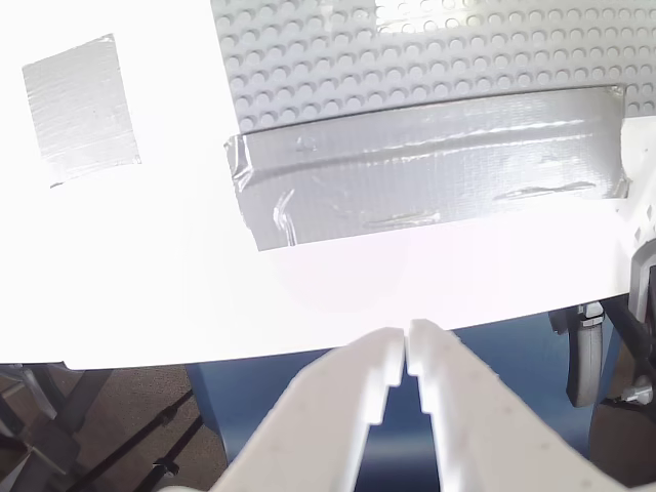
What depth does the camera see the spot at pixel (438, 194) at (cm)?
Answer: Close to 22.5 centimeters.
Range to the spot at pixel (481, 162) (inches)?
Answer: 8.6 inches from the camera.
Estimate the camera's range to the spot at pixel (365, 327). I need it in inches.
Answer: About 9.8 inches from the camera.
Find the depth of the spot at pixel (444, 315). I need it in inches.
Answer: I'd say 9.7 inches.
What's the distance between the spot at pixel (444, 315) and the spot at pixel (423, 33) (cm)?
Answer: roughly 12.5 centimeters
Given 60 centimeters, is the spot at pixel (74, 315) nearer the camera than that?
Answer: yes
